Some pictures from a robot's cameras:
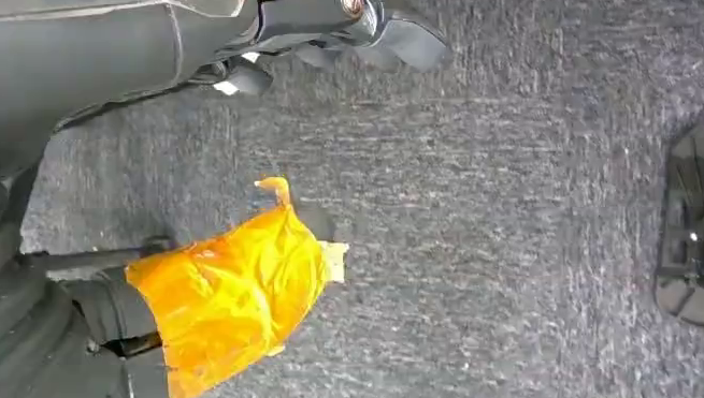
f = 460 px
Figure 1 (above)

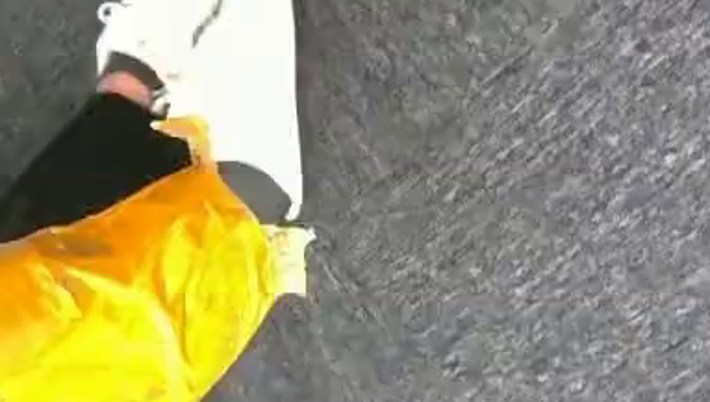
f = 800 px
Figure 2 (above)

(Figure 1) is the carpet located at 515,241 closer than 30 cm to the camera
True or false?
false
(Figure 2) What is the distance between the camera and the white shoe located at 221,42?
~70.0 cm
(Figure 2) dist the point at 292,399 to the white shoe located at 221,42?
~35.6 cm
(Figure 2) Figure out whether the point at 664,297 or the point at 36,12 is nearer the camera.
the point at 664,297
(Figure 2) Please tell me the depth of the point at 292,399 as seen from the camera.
~80.0 cm
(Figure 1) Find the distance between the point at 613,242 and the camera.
~58.3 cm
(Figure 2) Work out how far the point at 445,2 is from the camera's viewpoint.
~67.7 cm
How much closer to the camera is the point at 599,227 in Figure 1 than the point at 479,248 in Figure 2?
9.8 cm
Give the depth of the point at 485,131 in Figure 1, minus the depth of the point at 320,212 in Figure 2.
-13.5 cm
